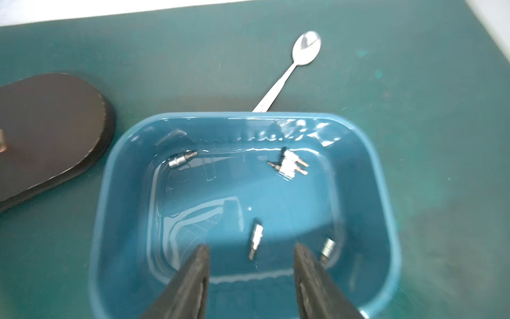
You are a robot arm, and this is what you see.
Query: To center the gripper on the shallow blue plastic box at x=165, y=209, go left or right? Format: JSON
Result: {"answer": "left"}
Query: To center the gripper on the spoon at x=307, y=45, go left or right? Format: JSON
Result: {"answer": "right"}
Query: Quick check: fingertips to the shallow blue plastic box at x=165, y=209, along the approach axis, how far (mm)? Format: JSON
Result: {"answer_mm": 85}
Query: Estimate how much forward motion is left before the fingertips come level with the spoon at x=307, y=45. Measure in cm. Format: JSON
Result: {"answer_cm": 23.9}
